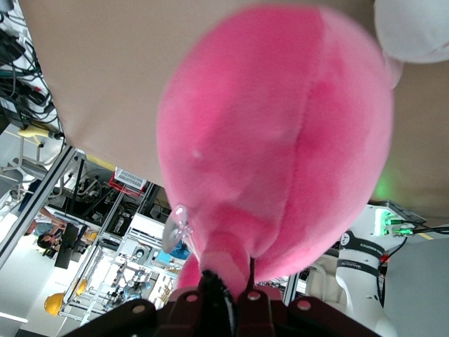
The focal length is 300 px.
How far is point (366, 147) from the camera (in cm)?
16.5
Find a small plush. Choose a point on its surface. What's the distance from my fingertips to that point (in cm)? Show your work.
Where the fingertips would meet: at (230, 272), depth ≈ 16.4 cm
Small plush: at (276, 109), depth ≈ 15.3 cm
Forward = object depth − fingertip depth = 15.3 − 16.4 = -1.1 cm
Right of the fingertips ≈ 2.4 cm
Down from the fingertips ≈ -8.7 cm
Distance = √(forward² + right² + down²) = √((-1.1)² + 2.4² + (-8.7)²) = 9.1 cm
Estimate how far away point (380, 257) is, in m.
0.847
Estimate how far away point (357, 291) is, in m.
0.794
